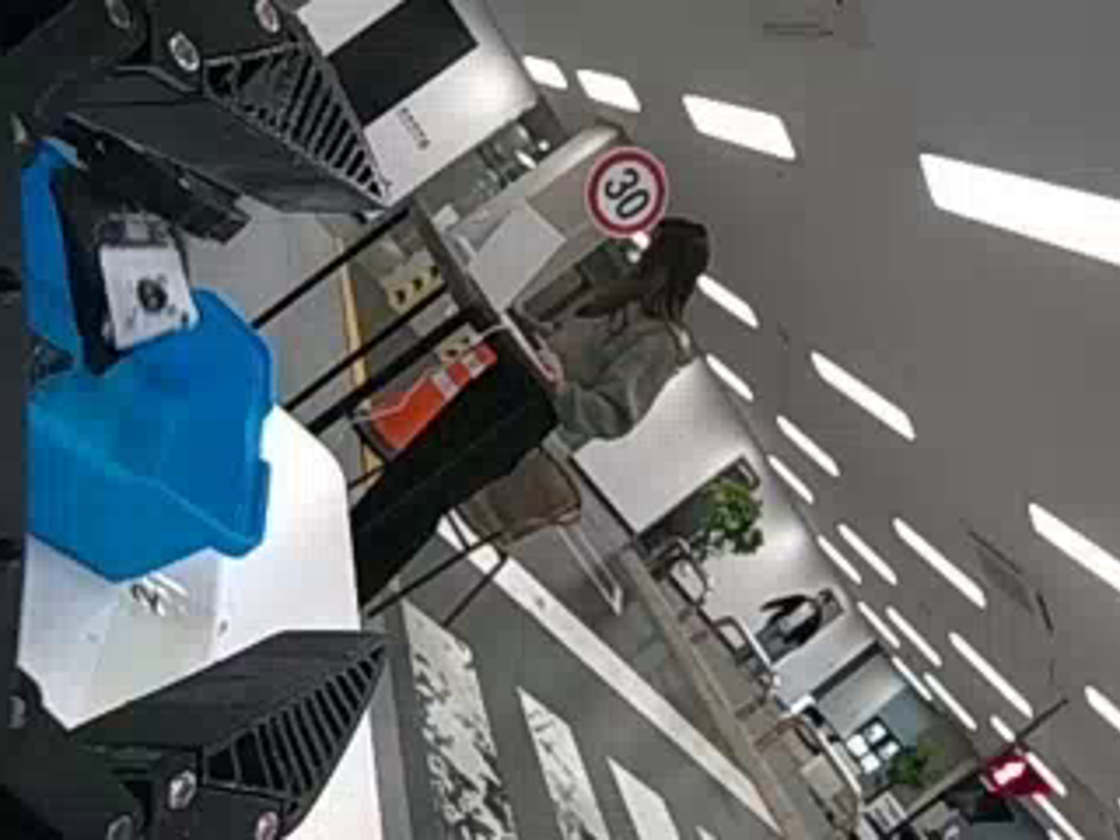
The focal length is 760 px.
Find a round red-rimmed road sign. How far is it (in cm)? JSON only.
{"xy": [628, 187], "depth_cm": 384.9}
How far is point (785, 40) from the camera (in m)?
3.504
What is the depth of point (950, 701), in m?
7.226
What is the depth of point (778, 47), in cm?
360.7
